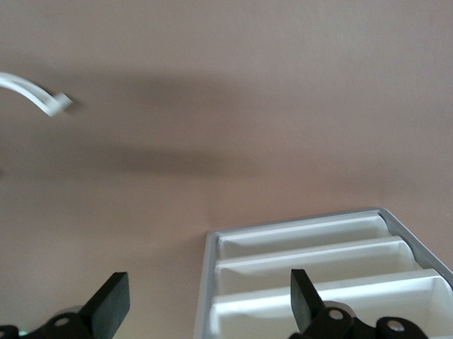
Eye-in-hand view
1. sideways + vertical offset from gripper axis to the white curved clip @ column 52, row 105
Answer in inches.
8.4 in left, then 5.2 in up
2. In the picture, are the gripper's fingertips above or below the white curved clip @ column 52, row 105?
below
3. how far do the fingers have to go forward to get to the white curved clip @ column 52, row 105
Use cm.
19.3 cm
